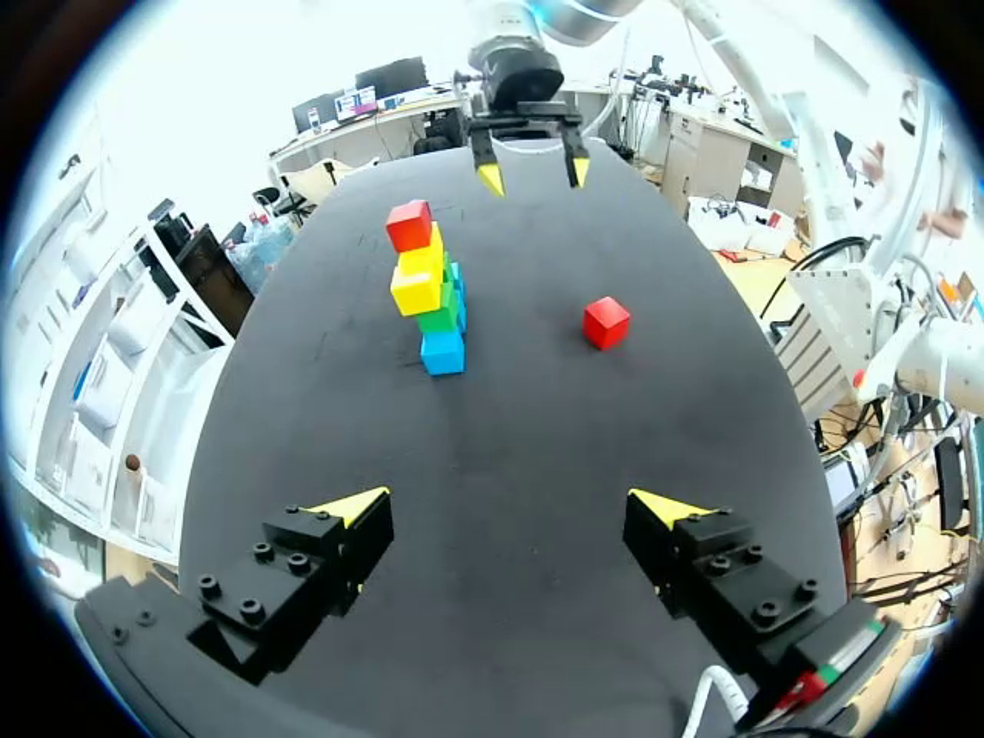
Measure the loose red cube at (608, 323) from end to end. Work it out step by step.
Real span ~ 4.3 cm
Opposite edges: (581, 323), (629, 323)
Span in pixels = 629 - 581 = 48 px
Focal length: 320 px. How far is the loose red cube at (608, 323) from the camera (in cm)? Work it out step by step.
Distance from the camera = focal length * real span / span in pixels = 320 * 4.3 / 48 = 28.7 cm
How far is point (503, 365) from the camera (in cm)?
28.5
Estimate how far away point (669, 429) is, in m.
0.24
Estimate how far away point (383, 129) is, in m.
2.00
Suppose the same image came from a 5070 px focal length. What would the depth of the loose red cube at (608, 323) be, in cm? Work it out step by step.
Distance from the camera = focal length * real span / span in pixels = 5070 * 4.3 / 48 = 454.2 cm
